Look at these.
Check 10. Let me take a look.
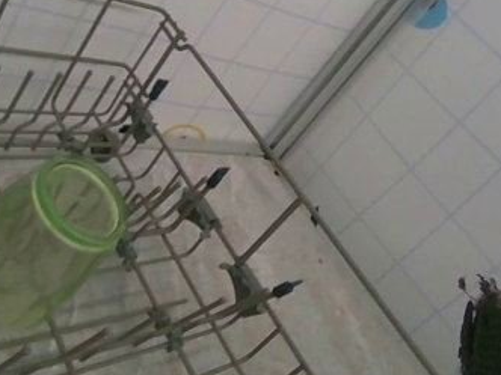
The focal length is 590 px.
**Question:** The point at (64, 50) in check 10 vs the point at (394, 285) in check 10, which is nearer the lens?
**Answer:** the point at (64, 50) in check 10

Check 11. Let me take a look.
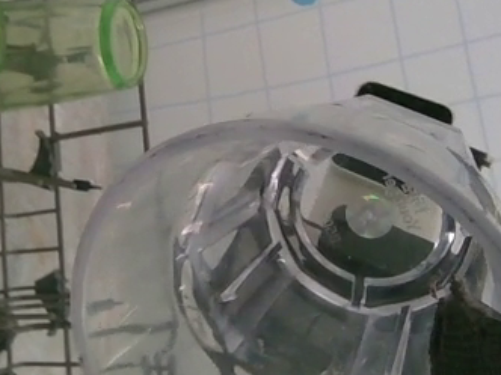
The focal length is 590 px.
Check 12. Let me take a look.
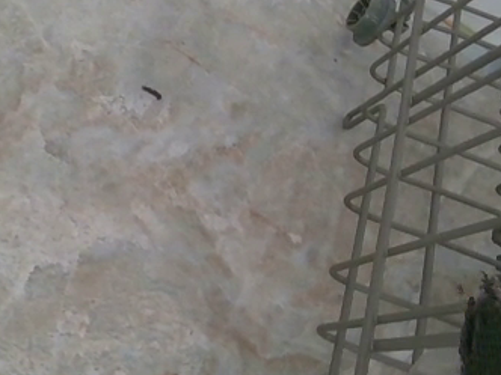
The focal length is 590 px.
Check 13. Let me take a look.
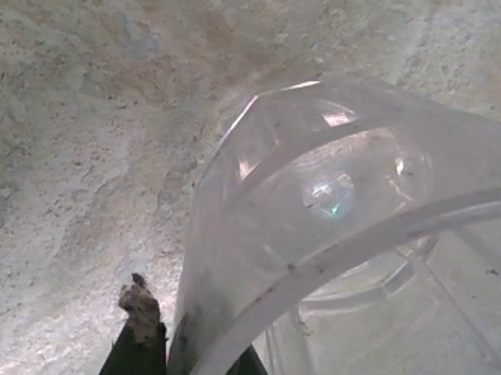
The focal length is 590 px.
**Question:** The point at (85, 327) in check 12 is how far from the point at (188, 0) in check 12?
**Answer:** approximately 20.3 cm

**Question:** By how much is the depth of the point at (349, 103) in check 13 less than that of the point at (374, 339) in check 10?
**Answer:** 49.5 cm

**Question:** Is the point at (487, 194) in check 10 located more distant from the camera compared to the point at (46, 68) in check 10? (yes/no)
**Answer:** yes

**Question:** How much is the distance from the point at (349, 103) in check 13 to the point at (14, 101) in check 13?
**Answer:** approximately 9.1 cm

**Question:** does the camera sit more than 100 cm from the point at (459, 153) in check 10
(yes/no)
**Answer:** no

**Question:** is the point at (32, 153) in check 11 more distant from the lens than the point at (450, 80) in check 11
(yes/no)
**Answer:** no

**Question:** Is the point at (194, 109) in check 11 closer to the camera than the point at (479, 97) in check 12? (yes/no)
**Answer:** no

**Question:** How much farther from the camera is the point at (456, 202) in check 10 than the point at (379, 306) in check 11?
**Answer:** 55.4 cm

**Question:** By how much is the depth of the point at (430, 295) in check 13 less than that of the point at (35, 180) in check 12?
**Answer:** 9.3 cm

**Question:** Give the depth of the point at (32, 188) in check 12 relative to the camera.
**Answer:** approximately 27.5 cm

